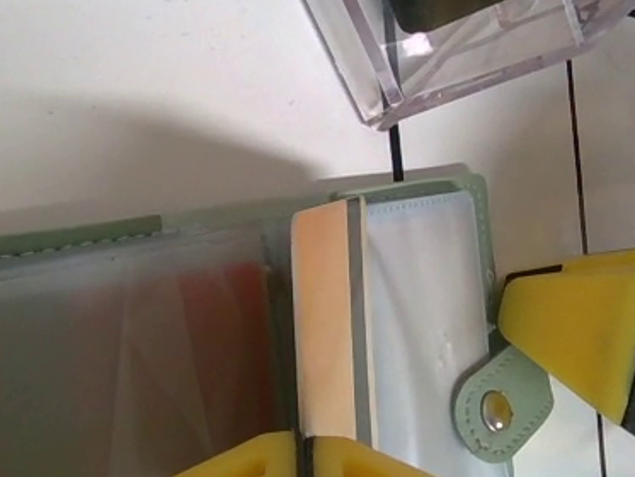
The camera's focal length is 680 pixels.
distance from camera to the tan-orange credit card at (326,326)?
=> Approximately 4.4 in.
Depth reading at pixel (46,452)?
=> Approximately 3.8 in.
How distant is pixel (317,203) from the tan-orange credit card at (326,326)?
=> Approximately 1.5 in.
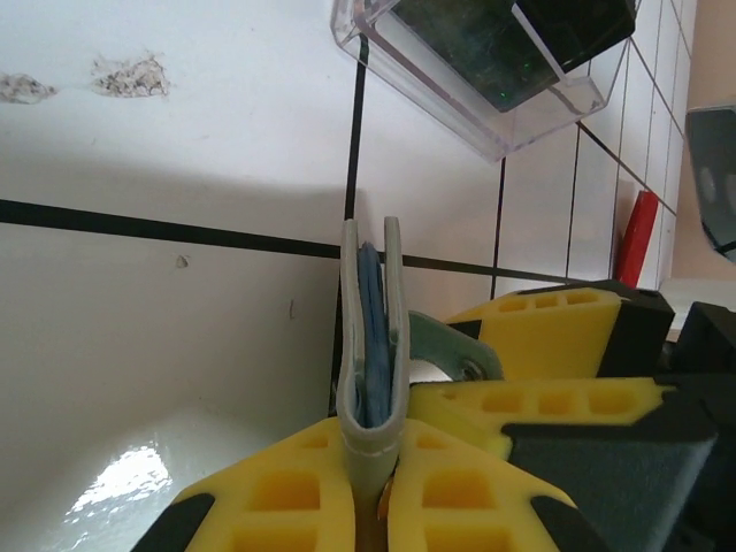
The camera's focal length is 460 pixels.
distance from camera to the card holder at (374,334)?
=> Approximately 3.4 in.
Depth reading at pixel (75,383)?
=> Approximately 3.5 in.
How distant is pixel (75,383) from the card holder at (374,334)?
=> Approximately 2.3 in.
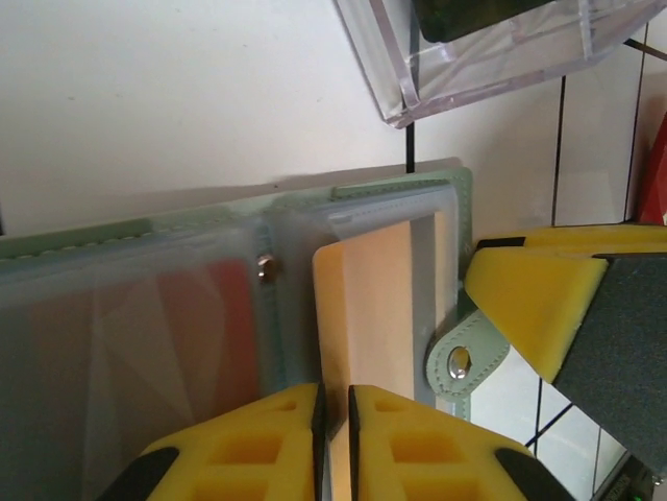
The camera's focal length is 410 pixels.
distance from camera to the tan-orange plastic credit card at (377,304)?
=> Approximately 4.2 in.
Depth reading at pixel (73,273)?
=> Approximately 2.5 in.
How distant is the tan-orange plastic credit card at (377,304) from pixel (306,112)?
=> Approximately 2.0 in.
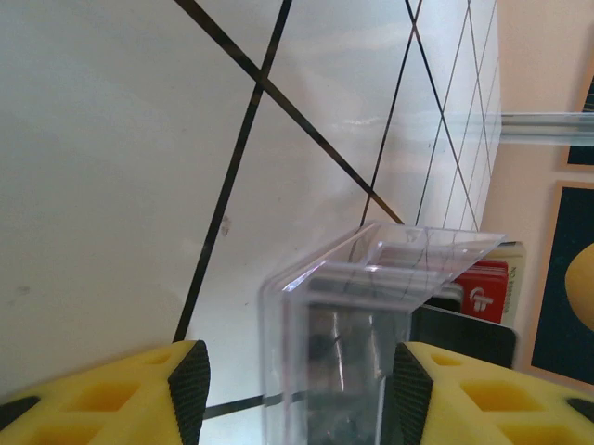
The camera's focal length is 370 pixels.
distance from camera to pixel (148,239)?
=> Approximately 3.3 in.
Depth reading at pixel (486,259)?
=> Approximately 6.7 in.
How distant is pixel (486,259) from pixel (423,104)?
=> Approximately 4.7 in.
